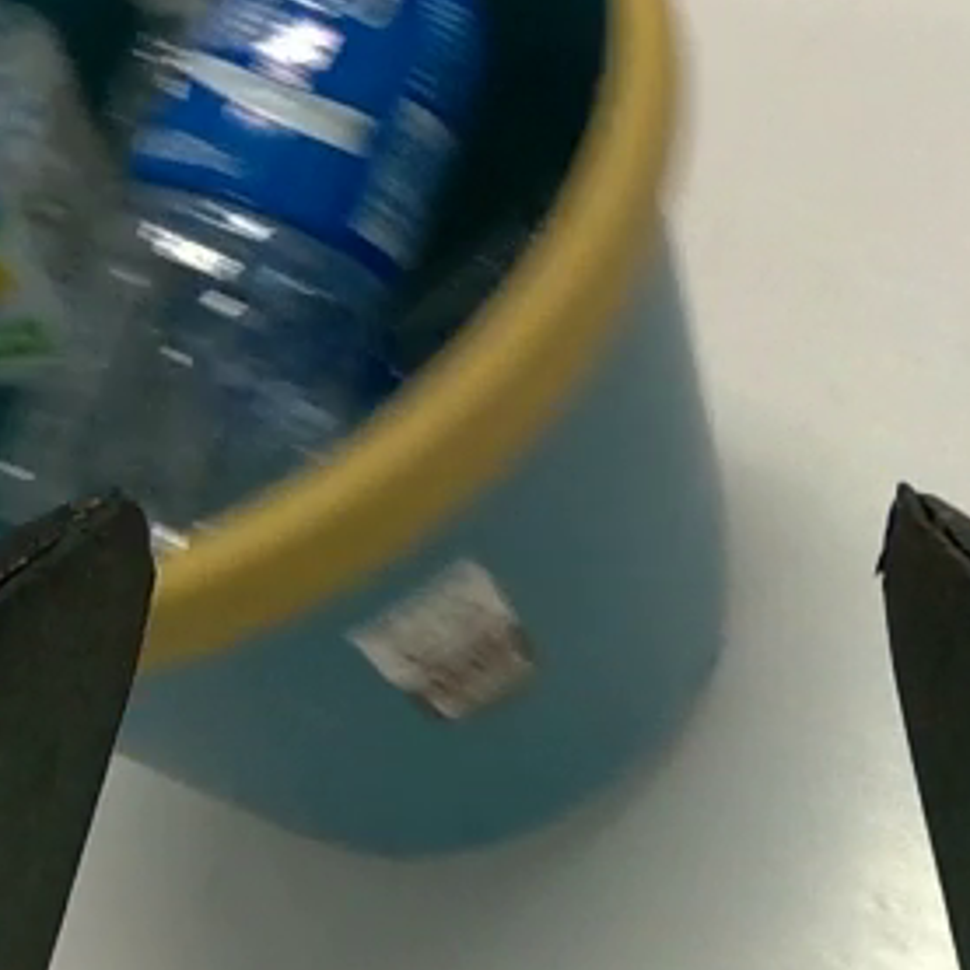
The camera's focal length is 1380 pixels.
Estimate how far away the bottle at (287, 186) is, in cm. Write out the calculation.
Physical span ≈ 6.3 cm
Opposite edges: (144, 126), (418, 241)
Apparent span = √((418 - 144)² + (241 - 126)²) = 297 px
Distance from the camera = focal length × physical span / apparent span = 1380 × 6.3 / 297 = 29.3 cm
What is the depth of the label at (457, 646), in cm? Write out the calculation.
Physical span ≈ 2.9 cm
Opposite edges: (400, 686), (509, 610)
Apparent span = √((509 - 400)² + (686 - 610)²) = 133 px
Distance from the camera = focal length × physical span / apparent span = 1380 × 2.9 / 133 = 30.1 cm
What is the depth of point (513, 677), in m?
0.333
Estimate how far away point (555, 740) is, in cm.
38.9
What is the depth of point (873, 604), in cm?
48.2
